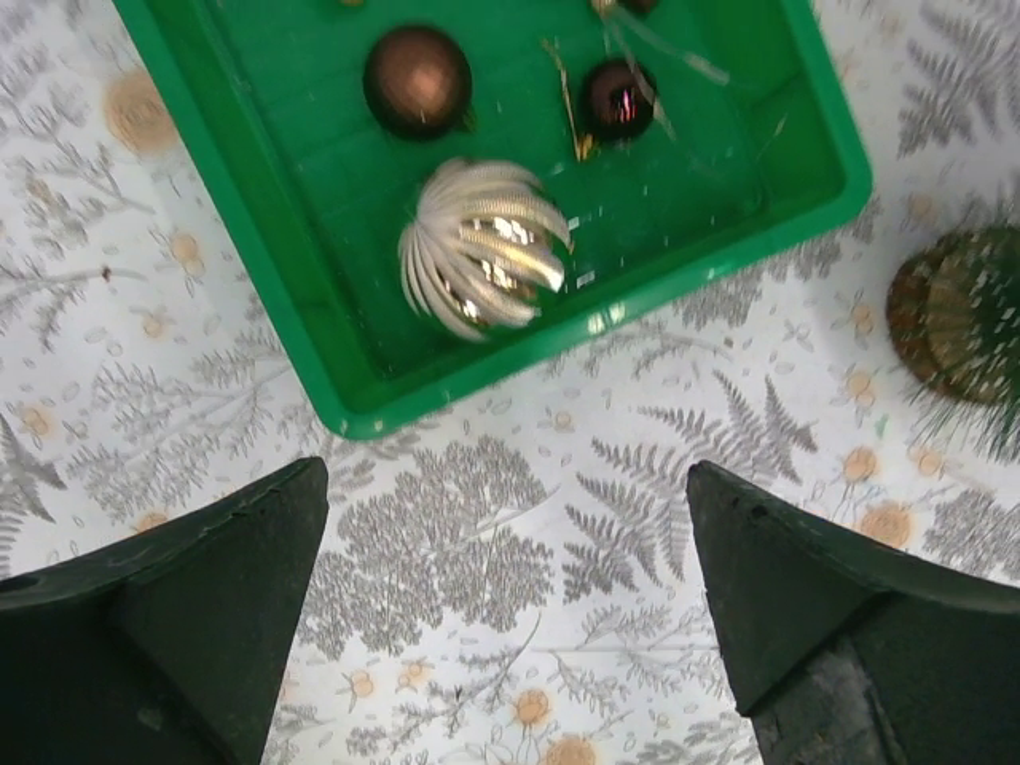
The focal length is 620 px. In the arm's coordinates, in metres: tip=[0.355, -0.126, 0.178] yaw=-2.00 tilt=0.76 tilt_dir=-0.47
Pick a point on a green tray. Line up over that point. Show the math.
Green tray: at (313, 190)
Going straight down, the gripper lands at: (495, 391)
Error right in the picture: about -0.090 m
Error up in the picture: about 0.098 m
Picture right, in the arm's axes = (cos(yaw), sin(yaw)) = (cos(-2.00), sin(-2.00)) = (-0.416, -0.909)
Picture up, in the arm's axes = (-sin(yaw), cos(yaw)) = (0.909, -0.416)
Move = error right * picture right + error up * picture up = -0.090 * (-0.416, -0.909) + 0.098 * (0.909, -0.416) = (0.127, 0.041) m
New position = tip + move = (0.355, -0.126) + (0.127, 0.041) = (0.482, -0.085) m
Length of the move = sqrt(0.127^2 + 0.041^2) = 0.133 m
Lined up before the move (within 0.02 m)? 0.133 >= 0.02, so no
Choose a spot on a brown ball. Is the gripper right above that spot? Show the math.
Brown ball: at (416, 80)
Going straight down, the gripper lands at: (495, 391)
Error right in the picture: about -0.034 m
Error up in the picture: about 0.135 m
Picture right, in the arm's axes = (cos(yaw), sin(yaw)) = (cos(-2.00), sin(-2.00)) = (-0.416, -0.909)
Picture up, in the arm's axes = (-sin(yaw), cos(yaw)) = (0.909, -0.416)
Move = error right * picture right + error up * picture up = -0.034 * (-0.416, -0.909) + 0.135 * (0.909, -0.416) = (0.137, -0.025) m
New position = tip + move = (0.355, -0.126) + (0.137, -0.025) = (0.492, -0.151) m
Length of the move = sqrt(0.137^2 + (-0.025)^2) = 0.139 m
Lined up (within 0.02 m)? 0.139 >= 0.02, so no
